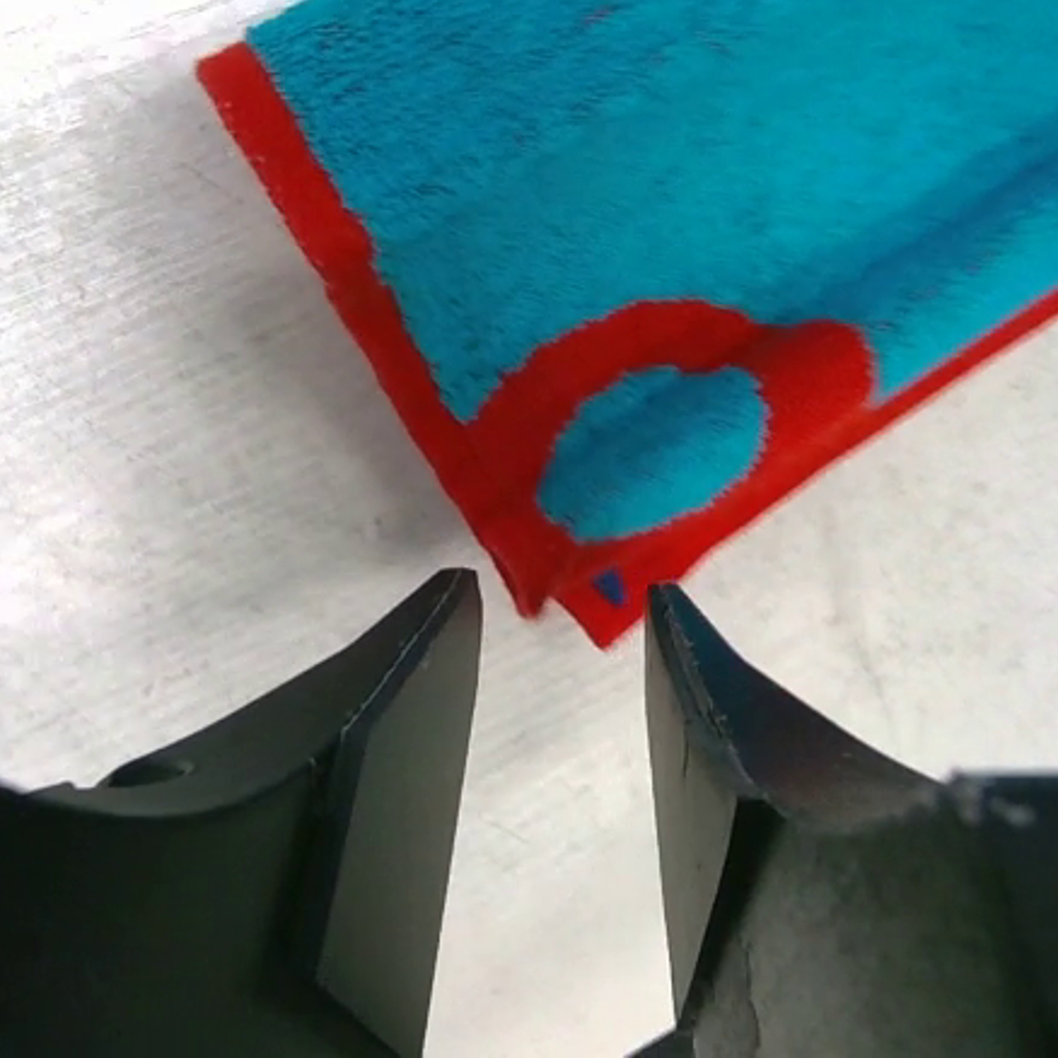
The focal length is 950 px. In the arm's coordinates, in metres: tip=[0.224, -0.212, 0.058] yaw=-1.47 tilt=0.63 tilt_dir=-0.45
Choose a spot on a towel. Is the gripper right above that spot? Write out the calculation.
Towel: pixel (660, 189)
Going straight down, the gripper lands at: (518, 545)
Error right in the image ≈ 0.027 m
Error up in the image ≈ 0.060 m
Image right, in the arm's axes = (cos(yaw), sin(yaw)) = (cos(-1.47), sin(-1.47)) = (0.101, -0.995)
Image up, in the arm's axes = (-sin(yaw), cos(yaw)) = (0.995, 0.101)
Move = error right × image right + error up × image up = 0.027 × (0.101, -0.995) + 0.060 × (0.995, 0.101) = (0.062, -0.021) m
Target = tip + move = (0.224, -0.212) + (0.062, -0.021) = (0.286, -0.233) m
Distance to move = √(0.062² + (-0.021)²) = 0.065 m
Lined up (within 0.02 m)? 0.065 ≥ 0.02, so no
